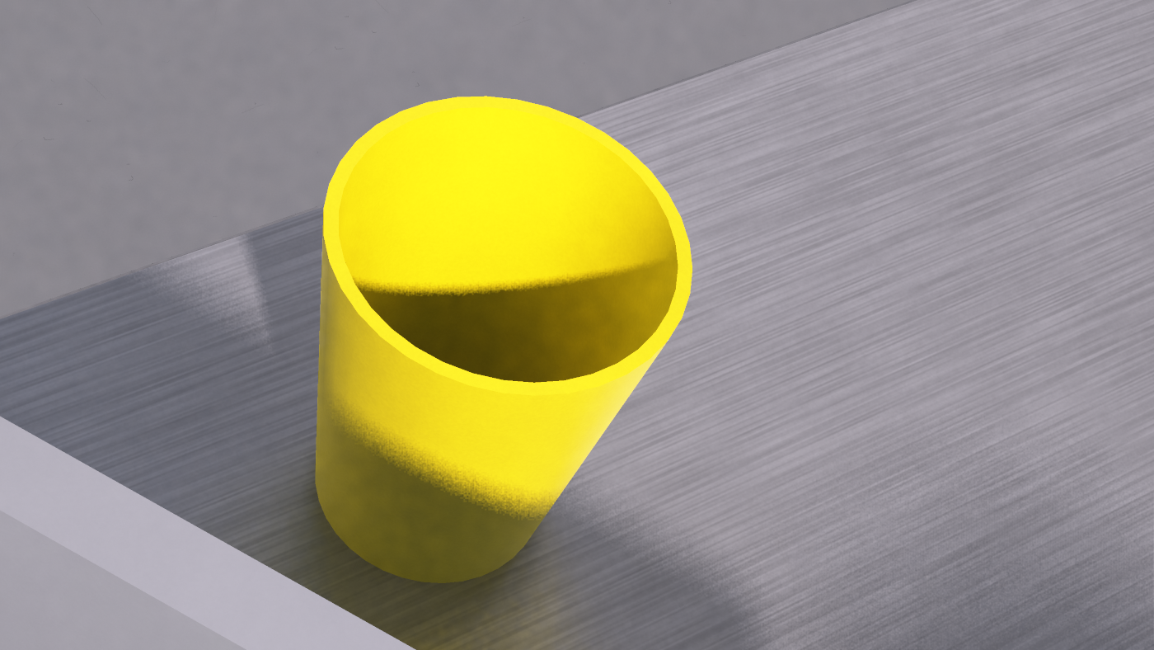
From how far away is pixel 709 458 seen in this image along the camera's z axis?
0.566 m

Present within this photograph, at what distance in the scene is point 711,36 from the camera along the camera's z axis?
1.720m

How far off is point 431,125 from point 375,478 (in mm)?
74

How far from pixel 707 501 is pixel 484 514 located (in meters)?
0.078

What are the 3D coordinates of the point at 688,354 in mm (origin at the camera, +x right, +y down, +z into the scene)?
(27, 7, 583)

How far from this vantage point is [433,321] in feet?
1.764

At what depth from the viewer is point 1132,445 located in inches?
23.55

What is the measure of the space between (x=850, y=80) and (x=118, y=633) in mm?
366

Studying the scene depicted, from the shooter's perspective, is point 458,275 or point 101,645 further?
point 458,275

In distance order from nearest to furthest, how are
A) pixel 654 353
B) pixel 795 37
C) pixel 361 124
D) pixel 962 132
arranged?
pixel 654 353
pixel 962 132
pixel 361 124
pixel 795 37

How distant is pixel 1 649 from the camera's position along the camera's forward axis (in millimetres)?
351

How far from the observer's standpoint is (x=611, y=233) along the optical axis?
50.4 centimetres

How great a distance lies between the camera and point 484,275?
0.528 metres

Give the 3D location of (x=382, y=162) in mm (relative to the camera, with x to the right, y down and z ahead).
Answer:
(-40, -33, 488)

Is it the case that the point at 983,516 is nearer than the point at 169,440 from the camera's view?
No

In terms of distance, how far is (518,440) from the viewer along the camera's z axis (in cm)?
46.9

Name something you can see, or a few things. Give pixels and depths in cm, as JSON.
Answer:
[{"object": "cup", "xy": [488, 291], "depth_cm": 53.1}]

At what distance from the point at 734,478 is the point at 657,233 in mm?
95
